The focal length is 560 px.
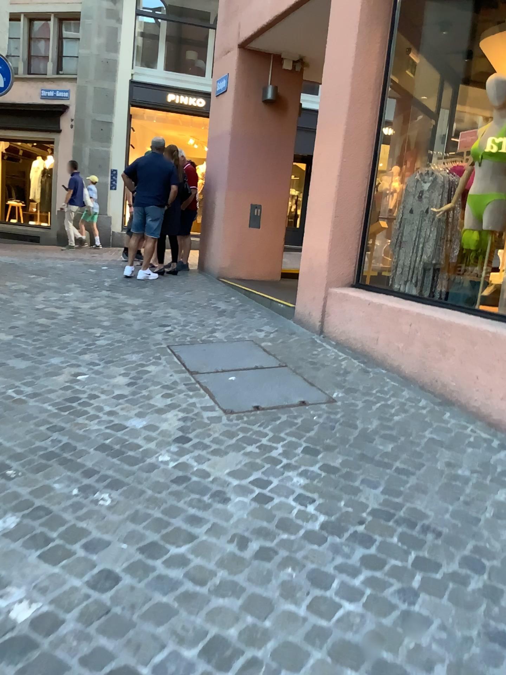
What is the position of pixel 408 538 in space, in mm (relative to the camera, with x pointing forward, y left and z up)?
(2035, -571, -758)

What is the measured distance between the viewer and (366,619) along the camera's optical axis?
1615mm

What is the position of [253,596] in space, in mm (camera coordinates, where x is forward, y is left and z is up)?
(1686, -3, -803)

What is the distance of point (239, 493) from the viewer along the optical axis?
2275mm

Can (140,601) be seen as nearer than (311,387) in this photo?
Yes

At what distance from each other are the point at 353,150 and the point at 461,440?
106 inches

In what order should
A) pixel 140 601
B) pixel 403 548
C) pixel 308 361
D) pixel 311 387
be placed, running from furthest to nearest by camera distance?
pixel 308 361 > pixel 311 387 > pixel 403 548 > pixel 140 601

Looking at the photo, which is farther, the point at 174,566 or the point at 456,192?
the point at 456,192

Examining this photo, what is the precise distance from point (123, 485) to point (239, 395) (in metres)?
1.20

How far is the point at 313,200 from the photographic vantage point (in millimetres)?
4809

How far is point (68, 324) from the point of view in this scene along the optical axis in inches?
189

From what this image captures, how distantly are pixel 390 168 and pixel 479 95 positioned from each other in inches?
40.7

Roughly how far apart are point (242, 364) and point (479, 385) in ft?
5.16

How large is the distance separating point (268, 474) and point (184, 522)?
52cm

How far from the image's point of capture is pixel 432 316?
3.59 meters

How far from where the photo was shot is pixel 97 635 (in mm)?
1501

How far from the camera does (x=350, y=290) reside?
14.8 ft

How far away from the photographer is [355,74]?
14.7 feet

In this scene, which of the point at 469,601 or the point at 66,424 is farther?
the point at 66,424

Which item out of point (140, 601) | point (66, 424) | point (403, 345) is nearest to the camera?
point (140, 601)

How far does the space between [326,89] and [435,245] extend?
5.07 ft

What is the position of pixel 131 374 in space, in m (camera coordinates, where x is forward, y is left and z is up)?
(3.63, 0.78, -0.29)

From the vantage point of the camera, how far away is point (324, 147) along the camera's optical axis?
4.64 m
